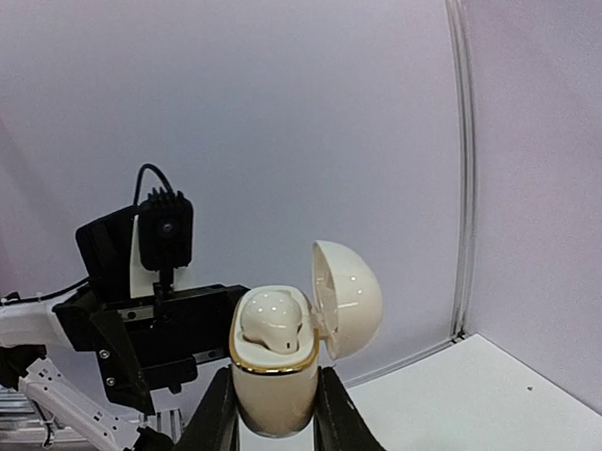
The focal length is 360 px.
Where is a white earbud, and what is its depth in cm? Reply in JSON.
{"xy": [270, 321], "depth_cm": 8.1}
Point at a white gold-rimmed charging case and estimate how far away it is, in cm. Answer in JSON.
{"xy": [275, 383], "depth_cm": 7.5}
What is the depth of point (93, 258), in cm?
29.6
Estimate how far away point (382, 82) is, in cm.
64.7
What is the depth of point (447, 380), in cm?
63.6
